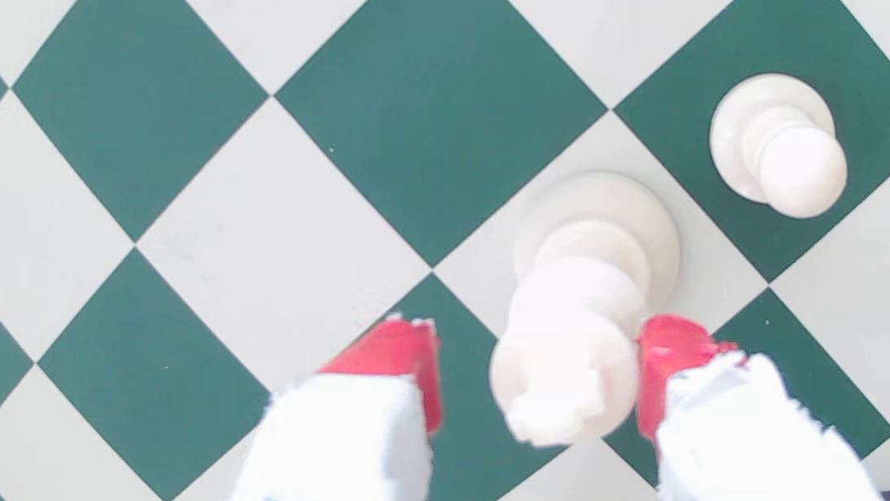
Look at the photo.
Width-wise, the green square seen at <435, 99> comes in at four centimetres.
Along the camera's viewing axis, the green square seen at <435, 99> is fifteen centimetres out.
